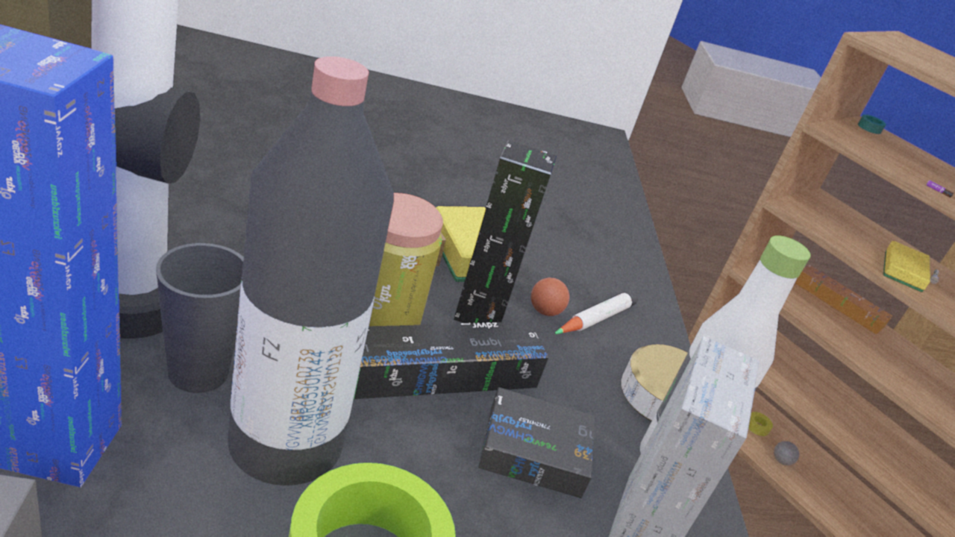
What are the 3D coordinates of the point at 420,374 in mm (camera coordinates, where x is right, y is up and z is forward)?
(-49, -90, 680)

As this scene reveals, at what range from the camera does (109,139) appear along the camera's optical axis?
1.489 feet

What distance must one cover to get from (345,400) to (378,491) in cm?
6.7

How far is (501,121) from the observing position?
47.61 inches

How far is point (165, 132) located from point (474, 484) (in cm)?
35.3

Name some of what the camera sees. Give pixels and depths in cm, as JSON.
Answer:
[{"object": "bottle", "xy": [308, 283], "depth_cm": 48.2}, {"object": "marker", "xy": [600, 312], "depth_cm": 83.8}]

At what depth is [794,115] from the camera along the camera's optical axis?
11.552 feet

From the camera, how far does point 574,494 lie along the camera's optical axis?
64.4 centimetres

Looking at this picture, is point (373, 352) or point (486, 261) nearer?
point (373, 352)

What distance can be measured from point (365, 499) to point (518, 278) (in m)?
0.374

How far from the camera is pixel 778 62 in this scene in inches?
144.21

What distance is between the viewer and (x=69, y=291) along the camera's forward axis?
454mm

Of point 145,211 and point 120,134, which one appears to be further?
point 145,211

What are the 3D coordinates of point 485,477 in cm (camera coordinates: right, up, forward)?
(0.6, -16.8, 64.1)

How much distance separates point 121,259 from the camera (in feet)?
2.106

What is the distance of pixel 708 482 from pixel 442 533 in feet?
0.596

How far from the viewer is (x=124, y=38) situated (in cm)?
54.5

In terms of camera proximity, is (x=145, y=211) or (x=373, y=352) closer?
(x=145, y=211)
